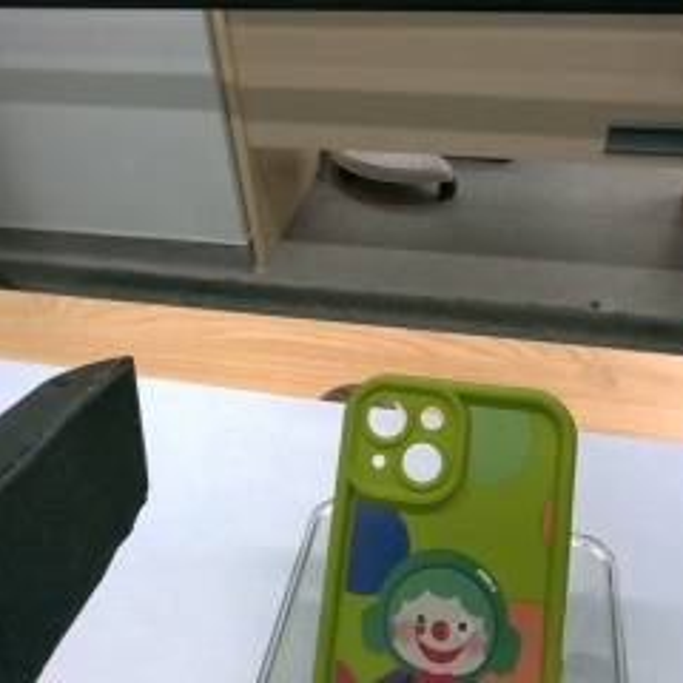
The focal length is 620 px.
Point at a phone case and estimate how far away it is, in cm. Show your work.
Position in the image: (453, 485)
Edge pixels: (333, 526), (568, 548)
Apparent size = √((568 − 333)² + (548 − 526)²) = 236 px
True size ≈ 7.4 cm
Distance = focal length × true size ÷ apparent size = 620 × 7.4 ÷ 236 = 19.4 cm
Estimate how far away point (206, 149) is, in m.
1.43
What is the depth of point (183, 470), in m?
0.32
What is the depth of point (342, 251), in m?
1.69
